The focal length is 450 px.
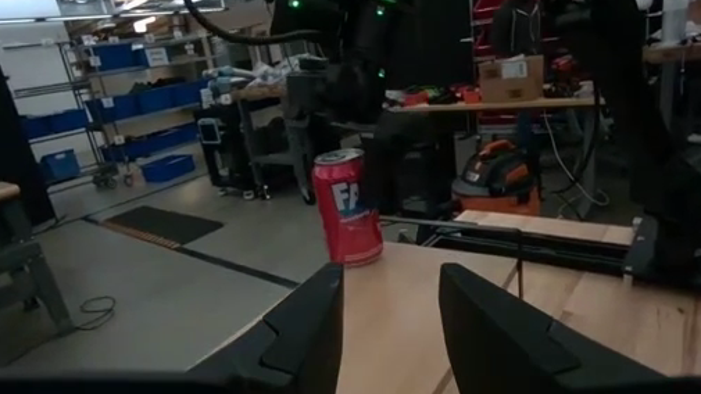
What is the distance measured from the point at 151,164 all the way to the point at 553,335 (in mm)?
5533

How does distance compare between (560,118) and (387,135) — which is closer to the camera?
(387,135)

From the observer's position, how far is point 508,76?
272.0 centimetres

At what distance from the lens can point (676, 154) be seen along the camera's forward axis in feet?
1.896

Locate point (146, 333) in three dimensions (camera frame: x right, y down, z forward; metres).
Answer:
(-1.051, 0.705, 2.296)

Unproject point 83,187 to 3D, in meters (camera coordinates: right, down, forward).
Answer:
(-3.301, -0.109, 5.563)

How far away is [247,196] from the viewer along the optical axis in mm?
4330

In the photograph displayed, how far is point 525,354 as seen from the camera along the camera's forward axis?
64 mm

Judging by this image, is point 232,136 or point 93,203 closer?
point 232,136

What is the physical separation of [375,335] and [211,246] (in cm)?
310.8

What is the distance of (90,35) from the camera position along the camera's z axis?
535.0 cm

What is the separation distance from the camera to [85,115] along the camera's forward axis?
5239mm

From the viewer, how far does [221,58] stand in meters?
5.593

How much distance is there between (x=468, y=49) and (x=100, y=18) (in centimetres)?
425.8

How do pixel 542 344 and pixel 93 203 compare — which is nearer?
pixel 542 344

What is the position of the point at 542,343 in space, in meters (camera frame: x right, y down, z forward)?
(0.029, 0.022, 0.066)

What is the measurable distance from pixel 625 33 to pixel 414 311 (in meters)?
0.381

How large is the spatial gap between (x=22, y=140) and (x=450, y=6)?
4.034m

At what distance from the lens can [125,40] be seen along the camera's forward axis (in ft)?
17.709

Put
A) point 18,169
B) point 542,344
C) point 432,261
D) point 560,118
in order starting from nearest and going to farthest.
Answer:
1. point 542,344
2. point 432,261
3. point 560,118
4. point 18,169

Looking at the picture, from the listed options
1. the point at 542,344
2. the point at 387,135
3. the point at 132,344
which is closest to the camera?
the point at 542,344

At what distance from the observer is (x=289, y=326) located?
2.79 inches

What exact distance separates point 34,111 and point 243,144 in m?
2.651
